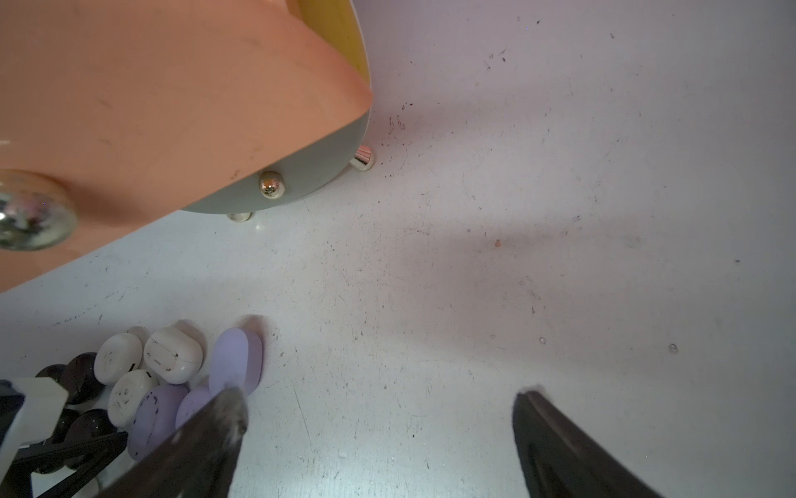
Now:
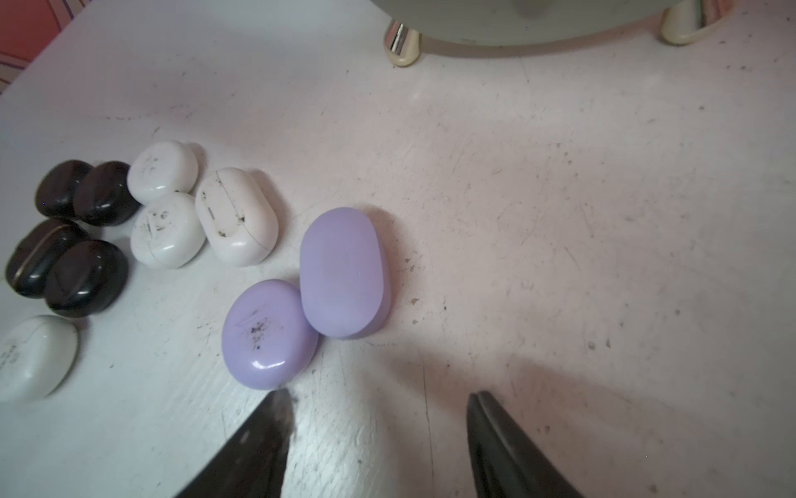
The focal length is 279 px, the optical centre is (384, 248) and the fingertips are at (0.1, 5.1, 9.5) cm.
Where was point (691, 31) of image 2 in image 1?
[364, 166]
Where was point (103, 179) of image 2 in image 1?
[76, 374]
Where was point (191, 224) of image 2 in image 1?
[144, 386]
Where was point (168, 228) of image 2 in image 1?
[131, 399]
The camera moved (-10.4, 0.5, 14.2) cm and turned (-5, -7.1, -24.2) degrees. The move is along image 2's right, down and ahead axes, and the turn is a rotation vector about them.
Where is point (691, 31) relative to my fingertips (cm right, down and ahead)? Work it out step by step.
Same point in image 1: (364, 166)
Lens distortion: small
Corrected for the turn = (364, 166) rotated by (5, 7.1, 24.2) degrees = (439, 145)
Disparity in x = 439 - 691 = -252 px
Pixels from centre = 439 - 384 = 55 px
Depth = (focal length × move right - pixels from centre × move ahead) / disparity = (279 × (-10.4) - 55 × 14.2) / (-252) = (-2901.6 - 781) / (-252) = -3682.6 / (-252) = 14.6 cm
Right of the camera ≈ 16.2 cm
Down from the camera ≈ -10.6 cm
Offset = (right, down, depth) - fingertips = (16.2, -10.6, 14.6) - (0.1, 5.1, 9.5) = (16.1, -15.7, 5.1) cm
Between the fingers? no
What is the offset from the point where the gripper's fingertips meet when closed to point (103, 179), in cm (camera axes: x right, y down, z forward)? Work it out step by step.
Same point in image 1: (76, 374)
Lens distortion: small, but non-square pixels can throw off triangulation
Depth by eye ≈ 20.7 cm
Right of the camera ≈ -20.9 cm
Down from the camera ≈ -4.8 cm
Offset = (right, down, depth) - fingertips = (-20.9, -4.8, 20.7) - (0.1, 5.1, 9.5) = (-21.0, -9.9, 11.2) cm
Between the fingers? no
